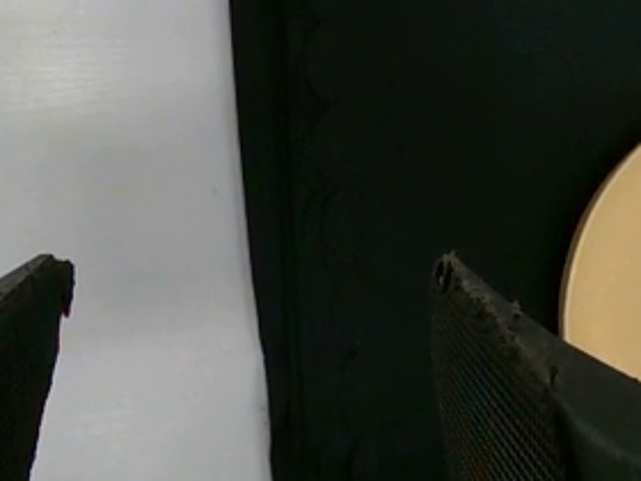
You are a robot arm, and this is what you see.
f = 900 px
In the comparison between pixel x=76, y=168 and pixel x=426, y=385, the closer to the camera is pixel x=76, y=168.
Pixel x=140, y=468 lies at roughly 40.1 centimetres from the camera.
Relative to the camera, pixel x=236, y=90 sits at a depth of 38.4 centimetres.
Between pixel x=168, y=145 and pixel x=426, y=385, the distance is 16.7 centimetres.
The image puts pixel x=278, y=56 at a depth of 38.6 centimetres.
Pixel x=168, y=145 sits 38.1 centimetres from the camera.
